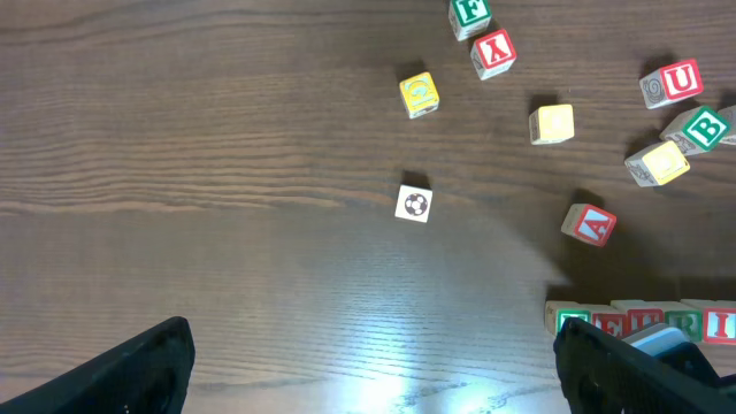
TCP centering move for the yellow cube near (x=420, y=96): right 0.05 meters and up 0.01 meters
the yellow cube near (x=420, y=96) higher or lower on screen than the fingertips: higher
